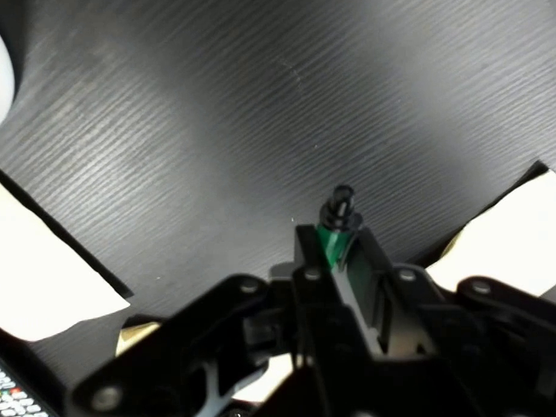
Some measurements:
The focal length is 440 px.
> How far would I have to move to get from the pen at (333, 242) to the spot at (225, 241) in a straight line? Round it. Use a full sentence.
The pen at (333, 242) and the spot at (225, 241) sit about 0.18 meters from each other.
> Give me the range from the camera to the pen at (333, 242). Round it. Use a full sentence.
From the lens, the pen at (333, 242) is about 0.16 meters away.
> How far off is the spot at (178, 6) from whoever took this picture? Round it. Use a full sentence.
The camera's distance to the spot at (178, 6) comes out to 0.22 meters.
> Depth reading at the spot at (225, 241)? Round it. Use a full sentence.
From where the picture was taken, the spot at (225, 241) is about 0.32 meters away.
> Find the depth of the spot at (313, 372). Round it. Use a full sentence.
The spot at (313, 372) lies at roughly 0.09 meters from the camera.
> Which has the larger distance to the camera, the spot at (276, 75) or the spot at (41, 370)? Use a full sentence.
Between the spot at (276, 75) and the spot at (41, 370), the object deeper in the scene is the spot at (41, 370).
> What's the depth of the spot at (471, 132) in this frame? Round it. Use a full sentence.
The range from the camera to the spot at (471, 132) is 0.28 meters.
